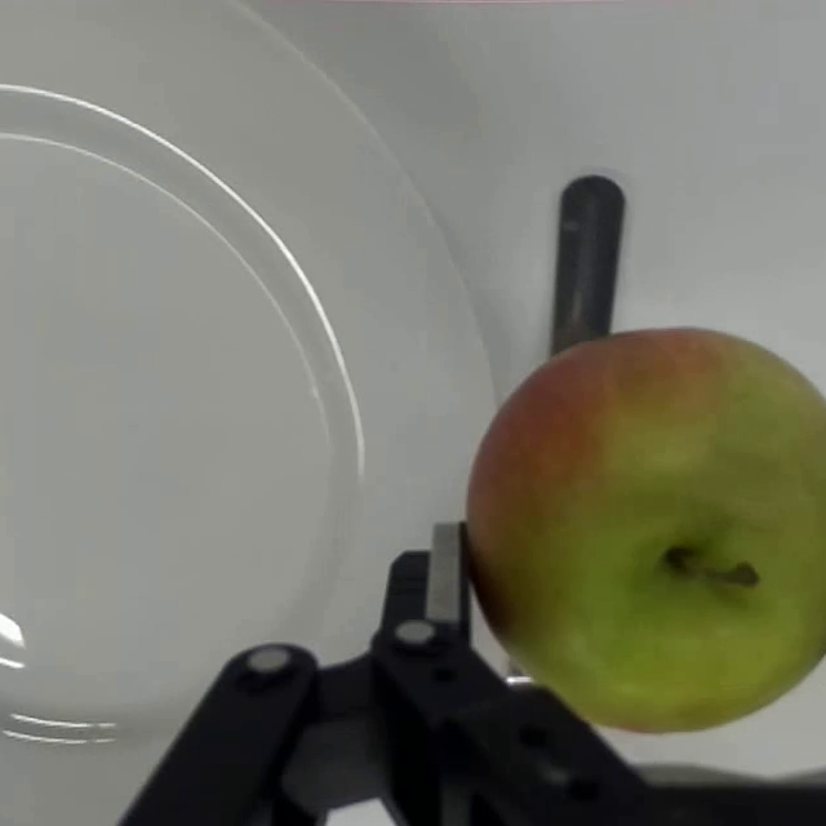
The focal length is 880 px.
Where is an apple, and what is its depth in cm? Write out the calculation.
Position in the image: (670, 516)
Edges: (660, 331), (676, 729)
Apparent span = √((676 - 660)² + (729 - 331)²) = 398 px
True span ≈ 6.4 cm
Depth = focal length · true span / apparent span = 880 · 6.4 / 398 = 14.2 cm
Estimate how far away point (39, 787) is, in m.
0.271
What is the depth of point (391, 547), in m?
0.244
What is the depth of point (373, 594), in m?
0.248
